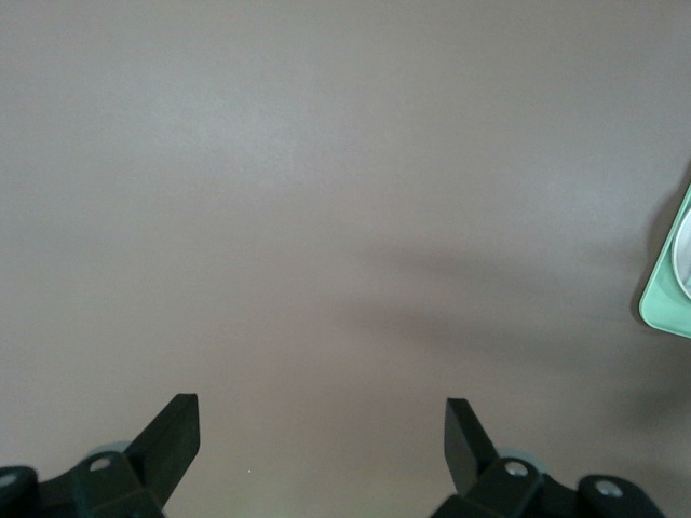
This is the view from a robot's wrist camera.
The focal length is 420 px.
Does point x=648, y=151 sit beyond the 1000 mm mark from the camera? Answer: no
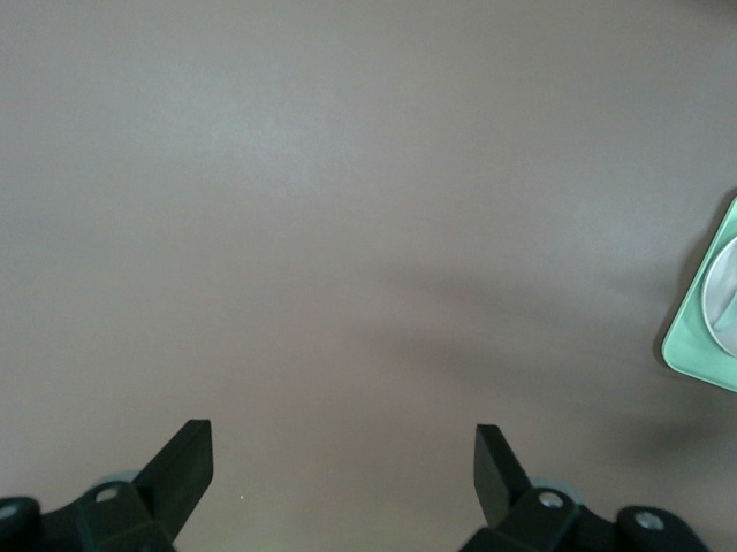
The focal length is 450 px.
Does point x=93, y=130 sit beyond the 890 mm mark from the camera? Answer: no
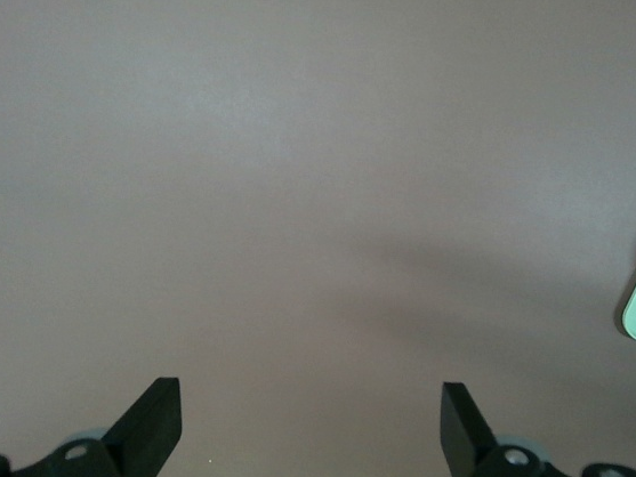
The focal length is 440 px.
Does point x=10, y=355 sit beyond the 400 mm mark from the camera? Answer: yes
